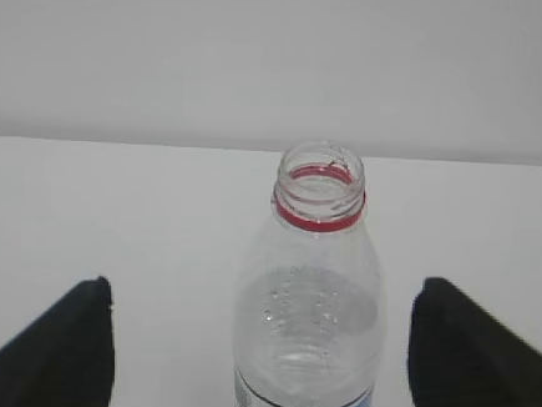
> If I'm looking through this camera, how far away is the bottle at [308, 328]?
0.230m
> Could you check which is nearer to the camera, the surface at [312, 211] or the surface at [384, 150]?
The surface at [312, 211]
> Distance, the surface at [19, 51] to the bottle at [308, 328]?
0.420m
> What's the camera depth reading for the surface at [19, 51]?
0.529m
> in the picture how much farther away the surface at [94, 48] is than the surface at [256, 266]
0.289m
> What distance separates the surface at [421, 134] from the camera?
0.564m
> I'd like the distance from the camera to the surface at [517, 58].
0.505m
